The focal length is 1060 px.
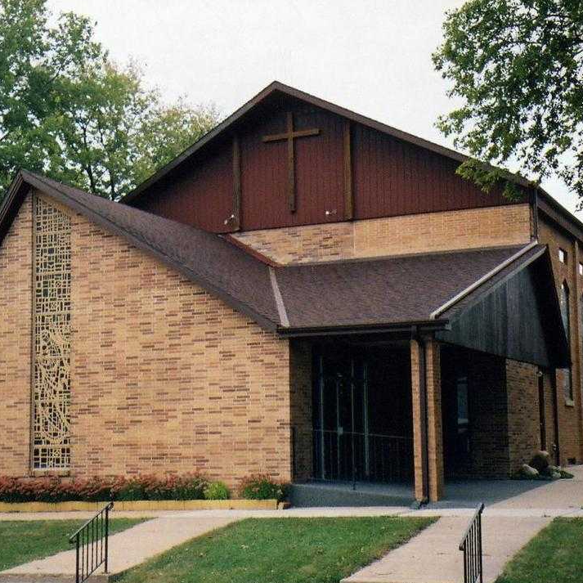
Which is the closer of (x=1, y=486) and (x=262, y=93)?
(x=1, y=486)

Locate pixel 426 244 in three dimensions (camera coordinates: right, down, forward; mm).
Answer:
(3119, -1096, 24500)

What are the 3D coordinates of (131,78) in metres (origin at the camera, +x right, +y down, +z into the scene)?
(-7.53, -10.02, 49.76)

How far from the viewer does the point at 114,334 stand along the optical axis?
20815 mm

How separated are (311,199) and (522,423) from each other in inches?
292

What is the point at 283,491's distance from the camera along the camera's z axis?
18.6 meters

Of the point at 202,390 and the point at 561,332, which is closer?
the point at 202,390

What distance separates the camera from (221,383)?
19.6 metres

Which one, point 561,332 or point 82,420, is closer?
point 82,420

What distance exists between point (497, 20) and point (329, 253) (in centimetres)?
749

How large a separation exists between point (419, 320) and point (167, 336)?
17.0 ft

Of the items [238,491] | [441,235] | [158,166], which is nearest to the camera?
[238,491]

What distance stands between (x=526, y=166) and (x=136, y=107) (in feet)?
102

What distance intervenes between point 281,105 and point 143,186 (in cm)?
423

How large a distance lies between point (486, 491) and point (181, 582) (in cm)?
935

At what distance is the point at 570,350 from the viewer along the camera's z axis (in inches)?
1156

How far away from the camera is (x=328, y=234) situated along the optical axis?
25.3 metres

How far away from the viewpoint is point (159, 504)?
62.5 ft

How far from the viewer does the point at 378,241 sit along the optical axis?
2487 centimetres

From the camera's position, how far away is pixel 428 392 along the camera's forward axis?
1811cm

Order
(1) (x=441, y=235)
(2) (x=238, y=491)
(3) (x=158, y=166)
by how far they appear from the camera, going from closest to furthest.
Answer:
(2) (x=238, y=491)
(1) (x=441, y=235)
(3) (x=158, y=166)

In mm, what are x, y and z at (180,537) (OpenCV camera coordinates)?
(-1593, 3526, 15123)

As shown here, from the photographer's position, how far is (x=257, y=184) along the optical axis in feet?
86.3
